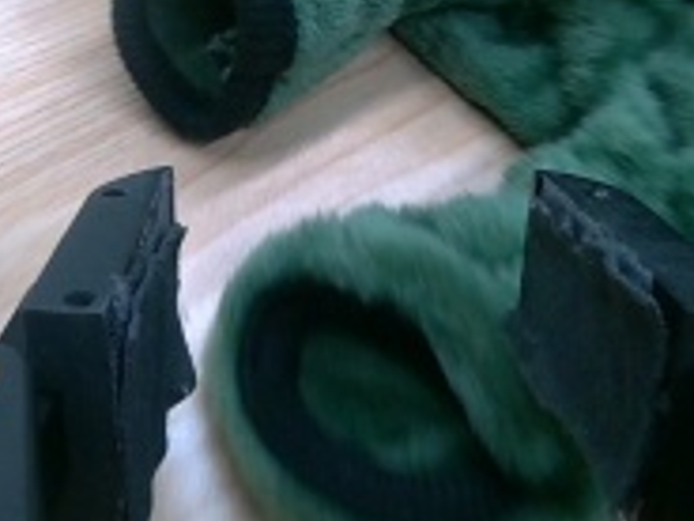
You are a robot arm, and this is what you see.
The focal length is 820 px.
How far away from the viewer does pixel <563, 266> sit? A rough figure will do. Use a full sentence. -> Along the camera's viewing axis, pixel <563, 266> is 10 cm out.
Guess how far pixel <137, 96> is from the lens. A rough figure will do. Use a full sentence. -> The camera is separated from pixel <137, 96> by 15 cm.
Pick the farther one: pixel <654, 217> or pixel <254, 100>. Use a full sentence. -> Of the pair pixel <654, 217> and pixel <254, 100>, the one farther out is pixel <254, 100>.
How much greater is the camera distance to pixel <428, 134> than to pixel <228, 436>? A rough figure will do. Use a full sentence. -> The additional distance from the camera to pixel <428, 134>, beyond pixel <228, 436>, is 5 cm.
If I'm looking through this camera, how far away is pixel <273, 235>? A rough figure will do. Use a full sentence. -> The image puts pixel <273, 235> at a depth of 13 cm.
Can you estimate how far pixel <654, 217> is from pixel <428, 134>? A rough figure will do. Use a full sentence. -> Between pixel <428, 134> and pixel <654, 217>, the distance is 8 cm.
